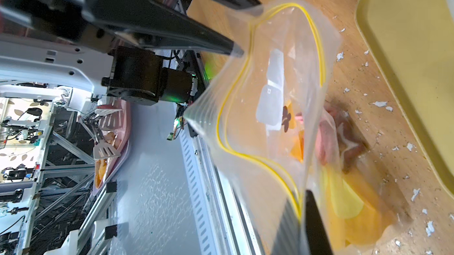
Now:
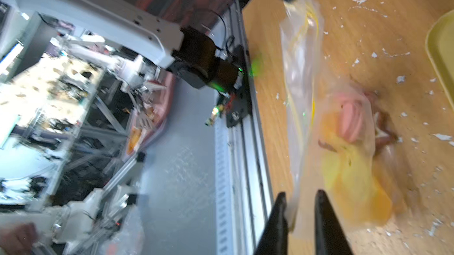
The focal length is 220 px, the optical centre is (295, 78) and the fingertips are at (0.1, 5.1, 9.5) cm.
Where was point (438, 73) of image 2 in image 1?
[368, 44]
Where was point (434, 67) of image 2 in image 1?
[364, 39]
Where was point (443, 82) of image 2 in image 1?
[372, 52]
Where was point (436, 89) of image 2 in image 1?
[370, 60]
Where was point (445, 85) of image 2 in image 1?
[374, 55]
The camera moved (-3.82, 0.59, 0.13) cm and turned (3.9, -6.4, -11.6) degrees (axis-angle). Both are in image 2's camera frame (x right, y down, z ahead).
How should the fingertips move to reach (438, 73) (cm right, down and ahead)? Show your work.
Match in image 1: (368, 44)
Lens distortion: small
Without the rotation = (368, 44) rotated by (-3.9, 6.4, 11.6) degrees = (400, 76)
Shift in x = 400 − 438 = -38 px
Pixels from centre = 400 − 295 = 105 px
Depth = (focal length × move right − pixels from centre × move ahead) / shift = (220 × (-3.82) − 105 × 0.13) / (-38) = (-840.4 − 13.65) / (-38) = -854.05 / (-38) = 22.5 cm
Right of the camera = (x − centre x) × depth / focal length = (438 − 295) × 22.5 / 220 = 14.6 cm
Down from the camera = (y − centre y) × depth / focal length = (73 − 78) × 22.5 / 220 = -0.5 cm
Offset = (right, down, depth) − fingertips = (14.6, -0.5, 22.5) − (0.1, 5.1, 9.5) = (14.5, -5.6, 13.0) cm
Between the fingers? no
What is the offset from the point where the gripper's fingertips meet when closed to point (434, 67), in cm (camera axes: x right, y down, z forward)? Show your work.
Match in image 1: (364, 39)
Lens distortion: small
Without the rotation = (364, 39) rotated by (-3.9, 6.4, 11.6) degrees = (397, 70)
Shift in x = 397 − 434 = -37 px
Pixels from centre = 397 − 295 = 102 px
Depth = (focal length × move right − pixels from centre × move ahead) / shift = (220 × (-3.82) − 102 × 0.13) / (-37) = (-840.4 − 13.26) / (-37) = -853.66 / (-37) = 23.1 cm
Right of the camera = (x − centre x) × depth / focal length = (434 − 295) × 23.1 / 220 = 14.6 cm
Down from the camera = (y − centre y) × depth / focal length = (67 − 78) × 23.1 / 220 = -1.2 cm
Offset = (right, down, depth) − fingertips = (14.6, -1.2, 23.1) − (0.1, 5.1, 9.5) = (14.5, -6.3, 13.6) cm
Between the fingers? no
